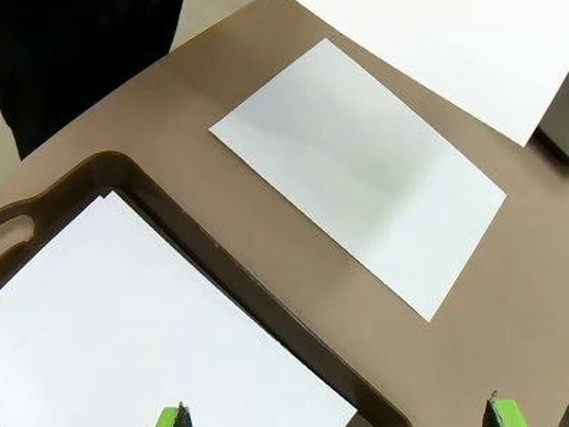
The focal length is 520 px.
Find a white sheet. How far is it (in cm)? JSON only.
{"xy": [110, 332], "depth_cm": 40.2}
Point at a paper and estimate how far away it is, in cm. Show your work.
Position in the image: (324, 133)
Endpoints: (268, 83), (467, 257)
Apparent span = √((467 − 268)² + (257 − 83)²) = 264 px
Actual span ≈ 29.1 cm
Distance = focal length × actual span ÷ apparent span = 520 × 29.1 ÷ 264 = 57.3 cm
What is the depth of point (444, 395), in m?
0.492
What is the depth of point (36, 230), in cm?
40.6
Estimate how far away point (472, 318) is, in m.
0.535
